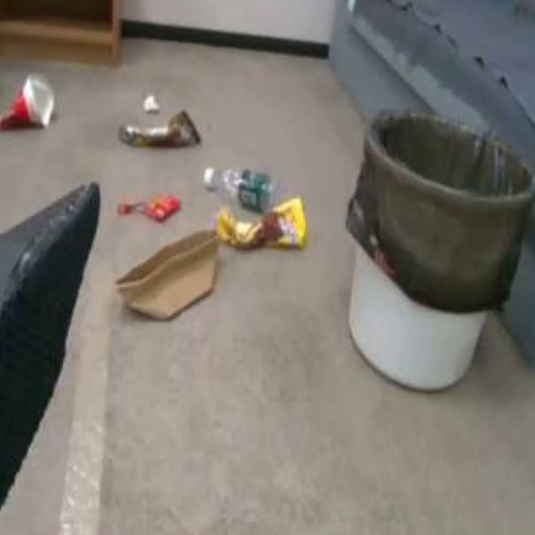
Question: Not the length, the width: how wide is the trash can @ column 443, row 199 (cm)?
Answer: 22.1 centimeters

